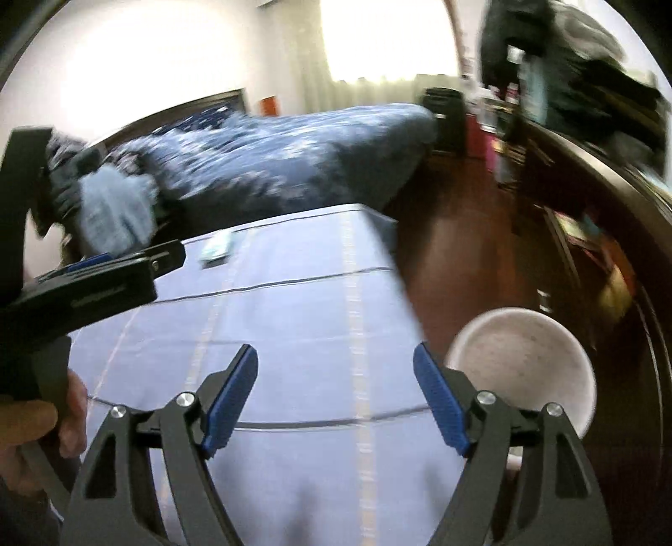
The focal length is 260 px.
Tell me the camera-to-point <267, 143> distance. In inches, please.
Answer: 28.3
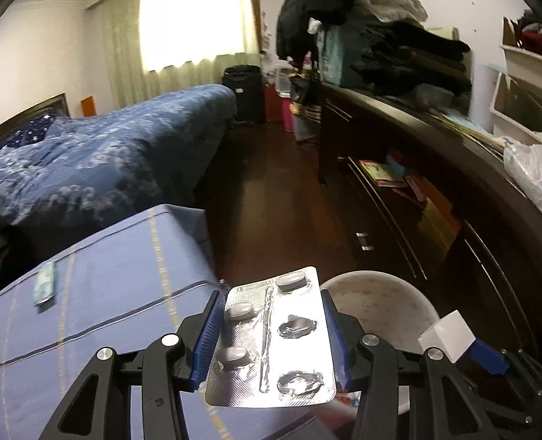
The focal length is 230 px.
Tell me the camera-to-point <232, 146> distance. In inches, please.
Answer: 80.2
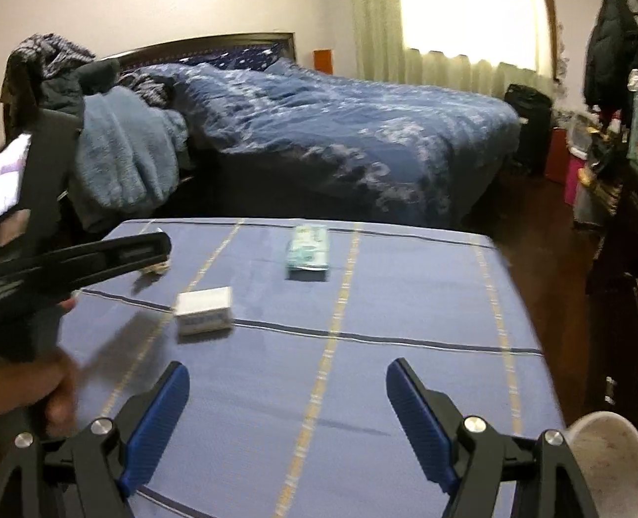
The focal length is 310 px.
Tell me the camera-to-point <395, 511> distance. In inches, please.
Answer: 5.1
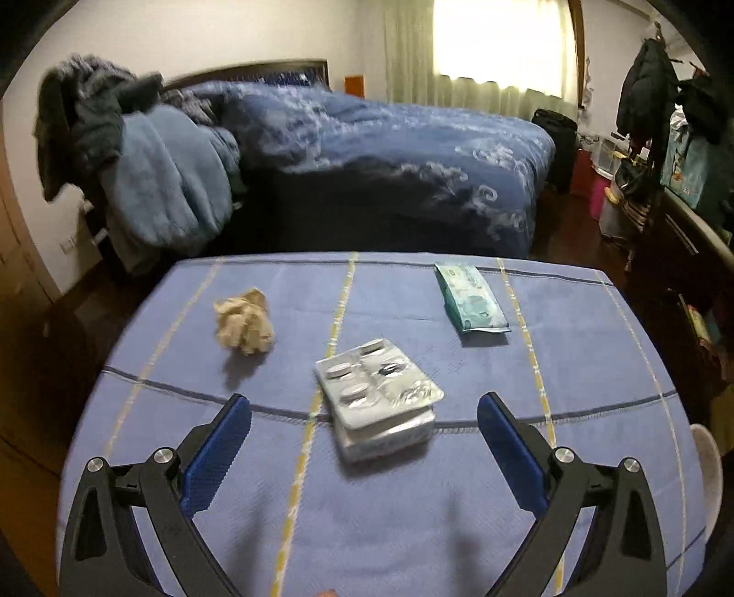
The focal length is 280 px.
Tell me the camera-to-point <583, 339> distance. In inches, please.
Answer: 7.8
